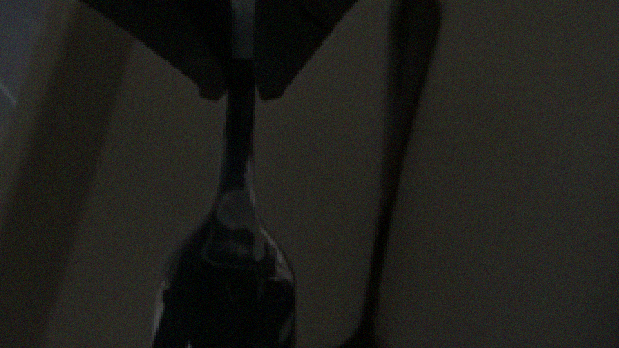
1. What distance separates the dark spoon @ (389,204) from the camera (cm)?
18.6 cm
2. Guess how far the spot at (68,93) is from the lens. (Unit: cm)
18.6 cm
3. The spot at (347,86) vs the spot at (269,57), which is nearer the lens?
The spot at (269,57)
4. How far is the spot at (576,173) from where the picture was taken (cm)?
18.7 cm
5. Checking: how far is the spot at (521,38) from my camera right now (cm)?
20.3 cm
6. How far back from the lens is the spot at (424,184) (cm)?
18.8 cm
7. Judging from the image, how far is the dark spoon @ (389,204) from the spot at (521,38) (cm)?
8.2 cm
